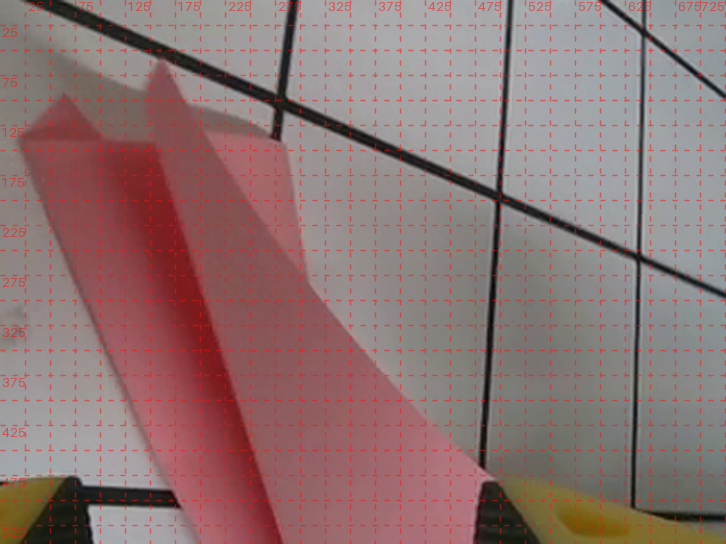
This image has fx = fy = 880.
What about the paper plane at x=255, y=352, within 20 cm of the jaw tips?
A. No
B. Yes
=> B
